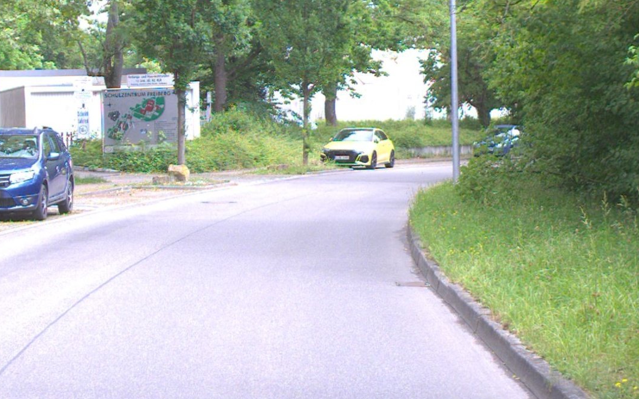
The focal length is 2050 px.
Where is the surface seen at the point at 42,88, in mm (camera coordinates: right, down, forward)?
(-10373, -4109, 76432)

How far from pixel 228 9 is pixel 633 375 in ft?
130

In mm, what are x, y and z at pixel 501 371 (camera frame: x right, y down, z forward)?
(1182, 1114, 13474)

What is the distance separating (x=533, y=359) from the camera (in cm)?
1316

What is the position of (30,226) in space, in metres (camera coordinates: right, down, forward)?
(-4.37, 0.41, 30.88)

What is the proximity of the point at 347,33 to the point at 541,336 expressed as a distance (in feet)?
172

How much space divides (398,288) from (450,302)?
1628 millimetres

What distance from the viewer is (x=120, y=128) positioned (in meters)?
77.3

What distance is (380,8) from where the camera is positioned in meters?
80.0

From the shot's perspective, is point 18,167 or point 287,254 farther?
point 18,167

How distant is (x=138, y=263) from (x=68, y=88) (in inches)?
2123

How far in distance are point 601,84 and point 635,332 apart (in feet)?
58.6

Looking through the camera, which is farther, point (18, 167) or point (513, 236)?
point (18, 167)

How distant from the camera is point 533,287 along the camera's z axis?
52.1 feet

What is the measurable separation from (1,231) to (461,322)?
13855 millimetres

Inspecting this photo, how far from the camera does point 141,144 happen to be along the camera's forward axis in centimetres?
6527

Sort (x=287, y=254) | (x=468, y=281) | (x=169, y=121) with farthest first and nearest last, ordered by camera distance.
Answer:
(x=169, y=121), (x=287, y=254), (x=468, y=281)

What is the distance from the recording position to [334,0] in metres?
65.5

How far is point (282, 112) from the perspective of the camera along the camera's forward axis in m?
78.8

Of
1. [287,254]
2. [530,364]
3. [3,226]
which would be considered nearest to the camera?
[530,364]

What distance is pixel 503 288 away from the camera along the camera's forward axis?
16.6 m

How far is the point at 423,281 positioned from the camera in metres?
21.2

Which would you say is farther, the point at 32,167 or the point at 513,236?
the point at 32,167
